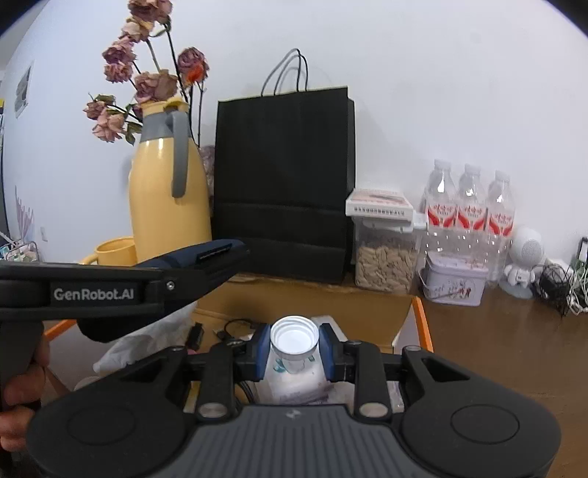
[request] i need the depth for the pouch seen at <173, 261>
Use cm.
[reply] around 16.4 centimeters
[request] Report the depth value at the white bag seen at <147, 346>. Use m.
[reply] around 0.182 meters
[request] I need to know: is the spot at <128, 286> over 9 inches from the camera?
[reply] no
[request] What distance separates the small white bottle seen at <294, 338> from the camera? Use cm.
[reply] around 12.8 centimeters
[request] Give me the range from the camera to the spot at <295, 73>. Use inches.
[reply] around 18.1 inches
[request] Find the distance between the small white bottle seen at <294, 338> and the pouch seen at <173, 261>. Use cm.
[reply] around 9.4 centimeters
